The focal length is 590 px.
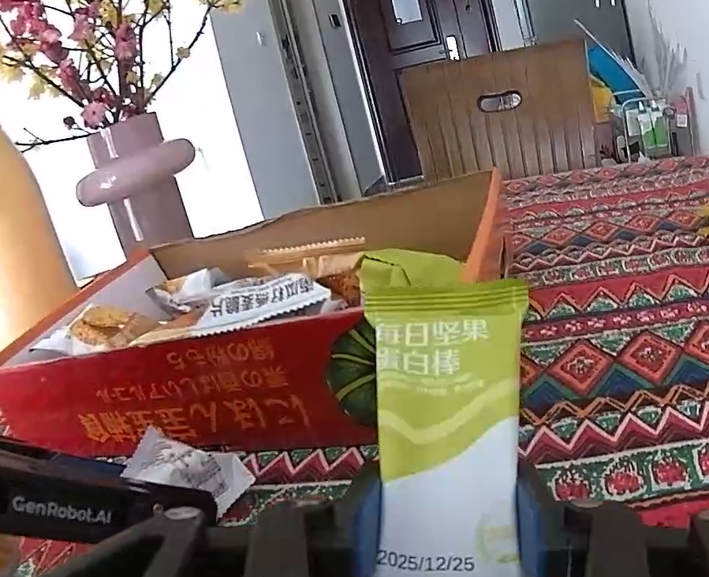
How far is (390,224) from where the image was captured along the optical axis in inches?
17.88

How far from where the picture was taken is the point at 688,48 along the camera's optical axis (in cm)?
160.3

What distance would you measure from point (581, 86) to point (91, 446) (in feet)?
3.630

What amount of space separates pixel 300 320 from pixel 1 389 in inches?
9.22

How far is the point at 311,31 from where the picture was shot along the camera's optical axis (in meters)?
3.878

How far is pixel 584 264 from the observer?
39.1 centimetres

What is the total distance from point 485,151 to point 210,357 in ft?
3.441

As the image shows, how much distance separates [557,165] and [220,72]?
2.146 m

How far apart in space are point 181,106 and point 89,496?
3039mm

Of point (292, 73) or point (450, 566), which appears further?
point (292, 73)

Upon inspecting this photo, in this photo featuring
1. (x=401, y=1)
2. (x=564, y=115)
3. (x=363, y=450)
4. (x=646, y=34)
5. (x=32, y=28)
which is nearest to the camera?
(x=363, y=450)

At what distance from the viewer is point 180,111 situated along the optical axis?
9.533 feet

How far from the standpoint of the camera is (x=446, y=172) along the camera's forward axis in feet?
4.063

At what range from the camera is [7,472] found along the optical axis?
0.134 meters

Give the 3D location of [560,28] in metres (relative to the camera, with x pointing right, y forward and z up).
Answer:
(1.012, 2.702, 1.373)

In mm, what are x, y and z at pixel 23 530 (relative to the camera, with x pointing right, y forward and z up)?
(-96, 136, -64)

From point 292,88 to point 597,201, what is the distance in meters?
3.335

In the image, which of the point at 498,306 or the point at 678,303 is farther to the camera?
the point at 678,303

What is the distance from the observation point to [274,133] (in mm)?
3261

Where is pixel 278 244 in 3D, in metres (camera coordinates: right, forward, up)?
(-0.064, 0.488, 0.037)

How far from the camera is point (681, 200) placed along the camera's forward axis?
18.56 inches

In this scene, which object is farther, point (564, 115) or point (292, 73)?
point (292, 73)

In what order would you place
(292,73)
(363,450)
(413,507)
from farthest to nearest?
(292,73)
(363,450)
(413,507)
